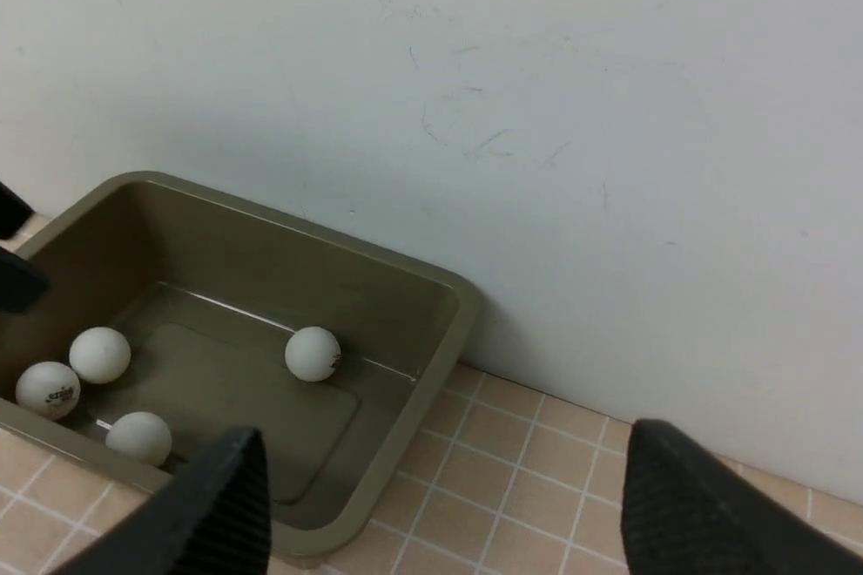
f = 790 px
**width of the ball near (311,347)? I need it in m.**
0.038

